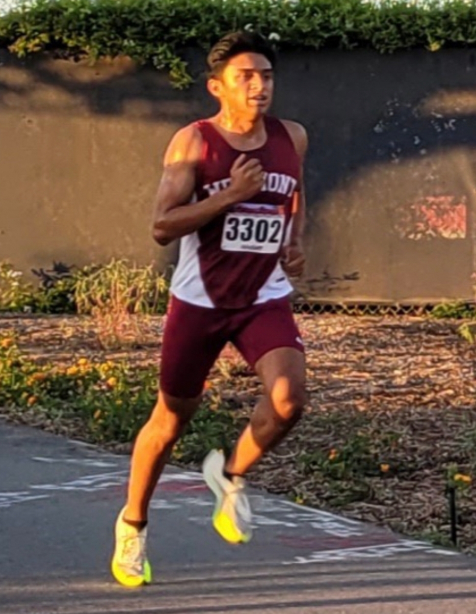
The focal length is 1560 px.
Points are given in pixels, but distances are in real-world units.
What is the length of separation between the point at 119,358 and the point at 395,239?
3403 mm

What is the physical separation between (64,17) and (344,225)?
288 cm

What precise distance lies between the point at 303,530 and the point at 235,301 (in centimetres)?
136

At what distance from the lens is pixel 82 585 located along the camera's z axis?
5617mm

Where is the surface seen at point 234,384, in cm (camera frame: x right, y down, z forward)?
(-2, 47, 953)

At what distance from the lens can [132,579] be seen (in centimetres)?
557

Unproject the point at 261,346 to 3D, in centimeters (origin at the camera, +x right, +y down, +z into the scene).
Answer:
(8, 14, 543)

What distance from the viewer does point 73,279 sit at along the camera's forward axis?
43.2 feet

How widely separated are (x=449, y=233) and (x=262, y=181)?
25.6 ft

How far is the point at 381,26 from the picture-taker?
1267cm

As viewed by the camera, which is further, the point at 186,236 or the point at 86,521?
the point at 86,521

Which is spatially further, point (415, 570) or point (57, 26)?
point (57, 26)

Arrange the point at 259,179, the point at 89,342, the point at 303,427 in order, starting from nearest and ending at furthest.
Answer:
1. the point at 259,179
2. the point at 303,427
3. the point at 89,342

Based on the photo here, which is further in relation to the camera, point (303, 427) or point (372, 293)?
point (372, 293)

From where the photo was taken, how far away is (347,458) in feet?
24.5

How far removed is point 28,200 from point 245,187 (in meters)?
8.34

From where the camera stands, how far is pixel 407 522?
21.6 feet

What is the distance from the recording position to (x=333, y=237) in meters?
13.1

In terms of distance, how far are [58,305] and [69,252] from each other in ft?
1.63

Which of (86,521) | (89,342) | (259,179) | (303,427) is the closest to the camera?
(259,179)

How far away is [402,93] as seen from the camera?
12.9 metres

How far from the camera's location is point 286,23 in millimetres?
12672

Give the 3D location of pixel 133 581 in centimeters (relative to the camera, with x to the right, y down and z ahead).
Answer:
(-37, 98, 557)
